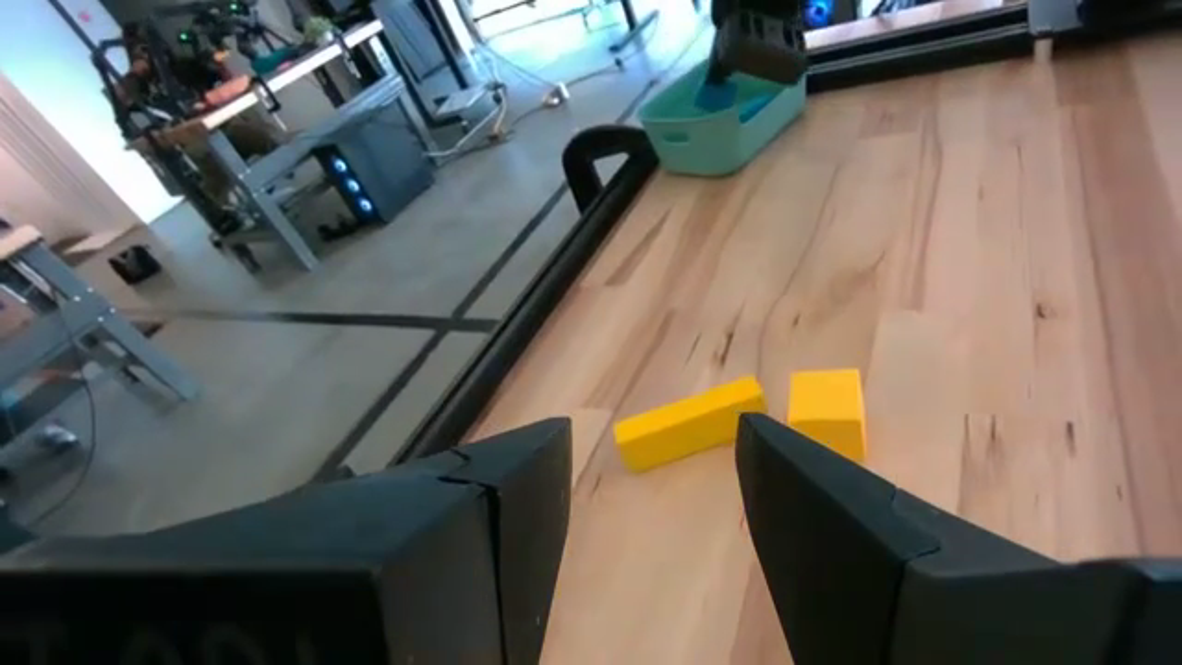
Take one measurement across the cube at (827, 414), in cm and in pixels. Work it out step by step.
True size ≈ 3.1 cm
Edges: (787, 414), (863, 414)
Size in pixels = 863 − 787 = 76 px
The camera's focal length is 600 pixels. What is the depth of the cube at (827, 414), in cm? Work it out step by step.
Distance from the camera = focal length × true size / size in pixels = 600 × 3.1 / 76 = 24.5 cm
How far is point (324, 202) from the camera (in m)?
3.546
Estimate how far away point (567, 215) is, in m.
2.555
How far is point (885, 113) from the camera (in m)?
0.499
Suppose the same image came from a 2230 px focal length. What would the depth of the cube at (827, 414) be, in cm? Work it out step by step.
Distance from the camera = focal length × true size / size in pixels = 2230 × 3.1 / 76 = 91.0 cm
